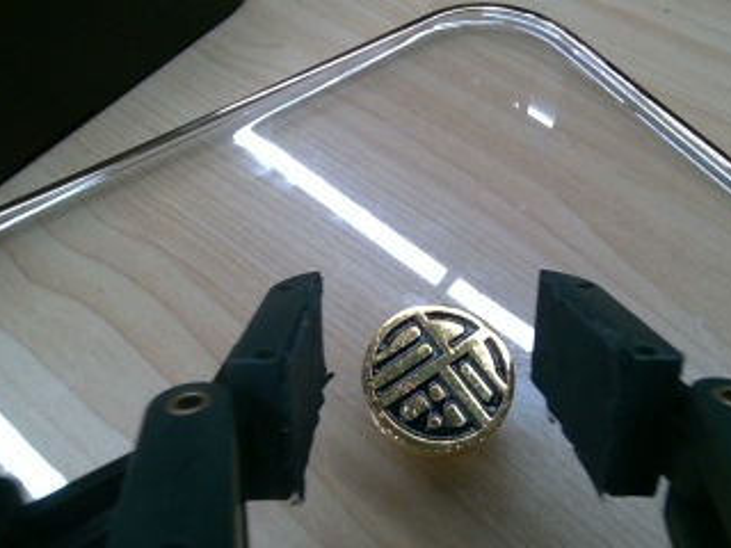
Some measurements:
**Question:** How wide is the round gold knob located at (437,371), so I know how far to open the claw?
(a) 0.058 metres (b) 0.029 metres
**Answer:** b

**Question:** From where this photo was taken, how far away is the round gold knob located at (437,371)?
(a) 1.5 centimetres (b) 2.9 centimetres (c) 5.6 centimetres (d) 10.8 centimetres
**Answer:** d

